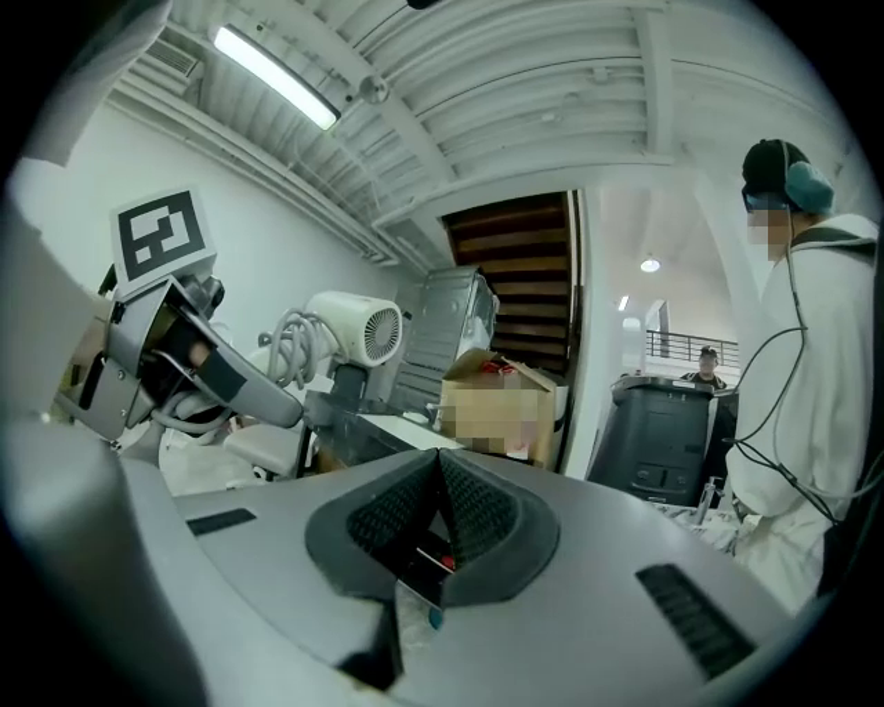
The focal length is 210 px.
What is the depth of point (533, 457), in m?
0.754
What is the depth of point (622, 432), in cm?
83.5
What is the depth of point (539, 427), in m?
0.765
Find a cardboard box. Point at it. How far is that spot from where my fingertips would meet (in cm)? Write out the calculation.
Where the fingertips would meet: at (428, 447), depth ~ 10.7 cm
Cardboard box: at (495, 413), depth ~ 87.6 cm
Forward = object depth - fingertip depth = 87.6 - 10.7 = 76.9 cm
Right of the fingertips ~ 24.1 cm
Down from the fingertips ~ 22.9 cm
Distance = sqrt(forward**2 + right**2 + down**2) = sqrt(76.9**2 + 24.1**2 + 22.9**2) = 83.8 cm
